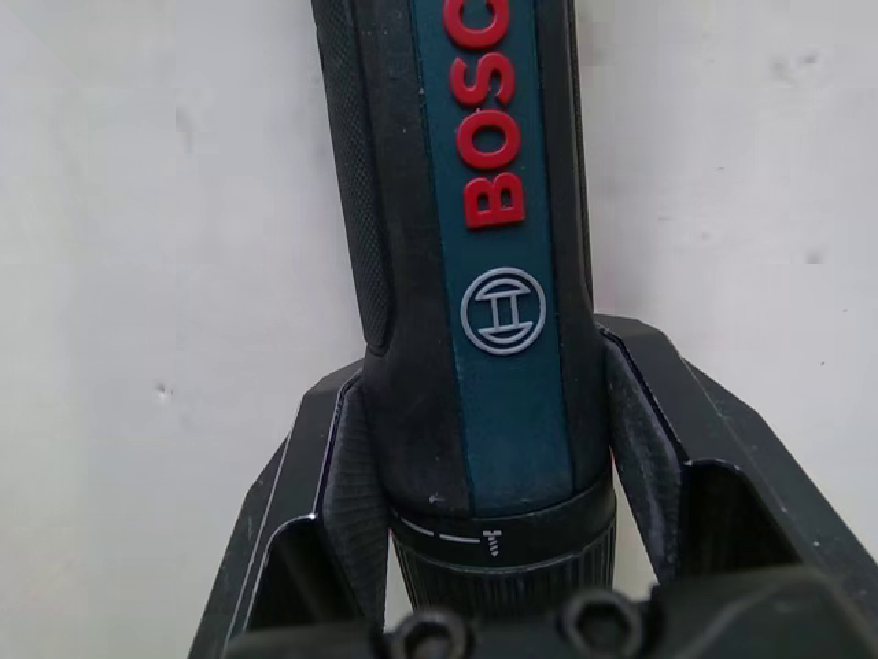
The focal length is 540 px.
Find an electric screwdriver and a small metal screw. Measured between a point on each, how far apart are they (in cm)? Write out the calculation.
Electric screwdriver: at (453, 95), depth ≈ 6.6 cm
Small metal screw: at (596, 634), depth ≈ 5.4 cm
Gap across the image ≈ 6.2 cm
Depth gap = 6.6 - 5.4 = 1.2 cm
Distance = sqrt(gap across the image^2 + depth gap^2) = sqrt(6.2^2 + 1.2^2) = 6.3 cm
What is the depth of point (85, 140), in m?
0.098
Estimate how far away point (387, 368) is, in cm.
7.9
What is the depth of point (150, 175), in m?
0.099
